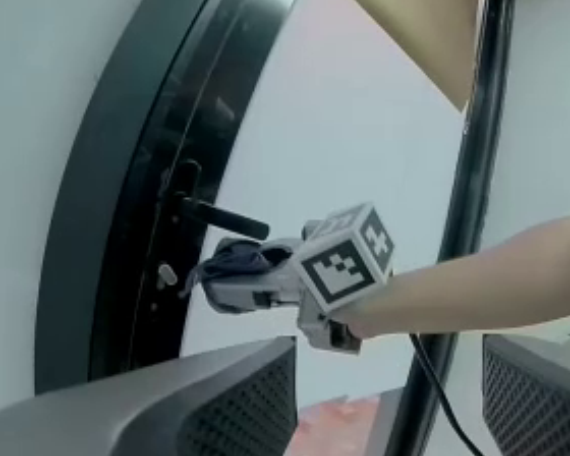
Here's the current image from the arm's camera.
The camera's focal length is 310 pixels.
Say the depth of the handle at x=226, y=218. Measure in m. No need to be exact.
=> Approximately 0.39 m.
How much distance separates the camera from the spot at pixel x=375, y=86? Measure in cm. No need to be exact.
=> The depth is 57 cm.
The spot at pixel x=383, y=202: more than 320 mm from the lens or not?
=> yes
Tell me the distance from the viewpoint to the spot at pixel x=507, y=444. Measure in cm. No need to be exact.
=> Close to 6 cm.
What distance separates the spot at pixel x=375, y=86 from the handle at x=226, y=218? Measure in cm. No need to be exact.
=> Around 41 cm, point to point.
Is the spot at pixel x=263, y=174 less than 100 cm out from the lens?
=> yes
